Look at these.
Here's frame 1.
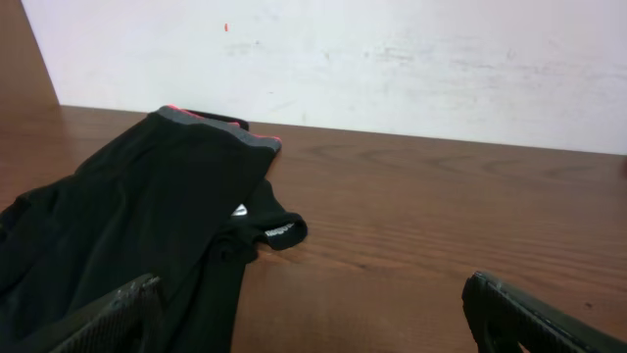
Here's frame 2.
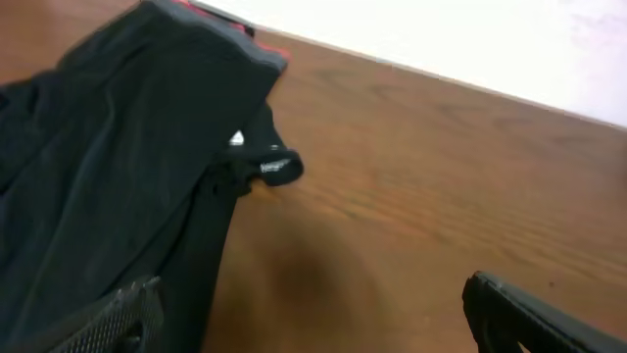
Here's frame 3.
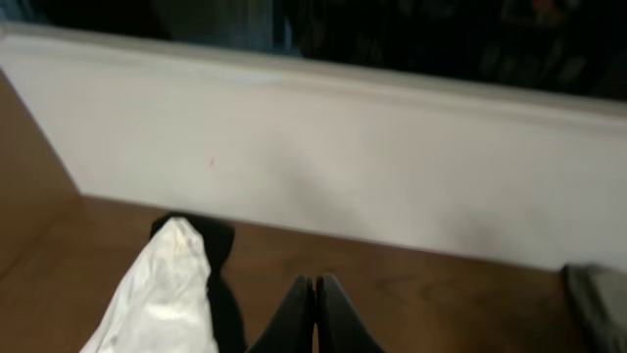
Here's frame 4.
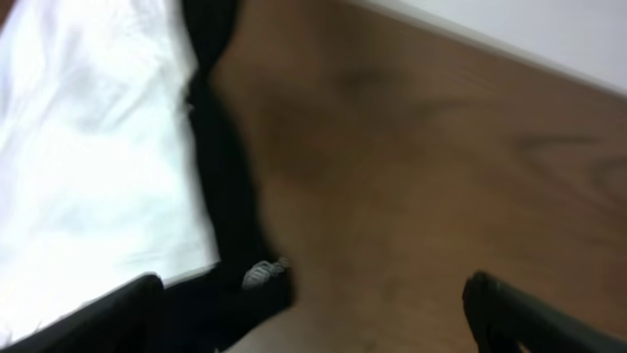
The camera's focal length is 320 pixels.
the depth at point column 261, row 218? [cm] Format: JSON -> {"value_cm": 28.4}
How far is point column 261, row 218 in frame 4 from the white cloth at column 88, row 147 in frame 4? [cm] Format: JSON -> {"value_cm": 14.7}
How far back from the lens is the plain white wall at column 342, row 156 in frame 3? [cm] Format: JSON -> {"value_cm": 57.7}
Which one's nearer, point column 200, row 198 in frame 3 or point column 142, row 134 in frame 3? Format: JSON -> {"value": "point column 142, row 134 in frame 3"}
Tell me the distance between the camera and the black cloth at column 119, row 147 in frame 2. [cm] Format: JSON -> {"value_cm": 28.8}
